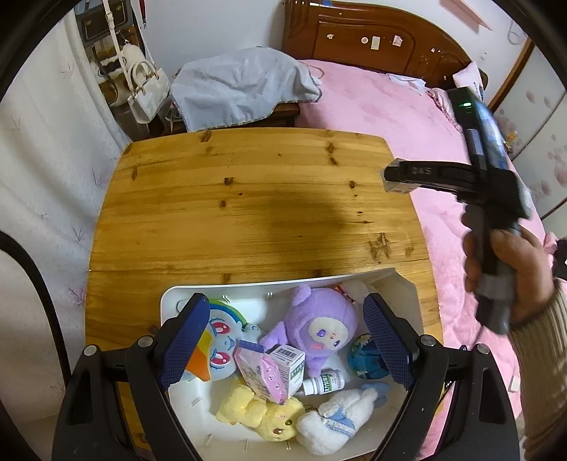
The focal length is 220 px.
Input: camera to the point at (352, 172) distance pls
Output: Its depth is about 41.0 centimeters.
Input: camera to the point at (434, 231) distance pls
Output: Its depth is about 52.3 centimeters.
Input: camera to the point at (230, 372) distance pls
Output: Its depth is about 21.8 centimeters.
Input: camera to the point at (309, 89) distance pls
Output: Its depth is about 66.7 centimeters.
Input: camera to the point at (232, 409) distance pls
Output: Its depth is about 19.5 centimeters.
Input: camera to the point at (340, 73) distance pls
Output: Its depth is about 78.5 centimeters.
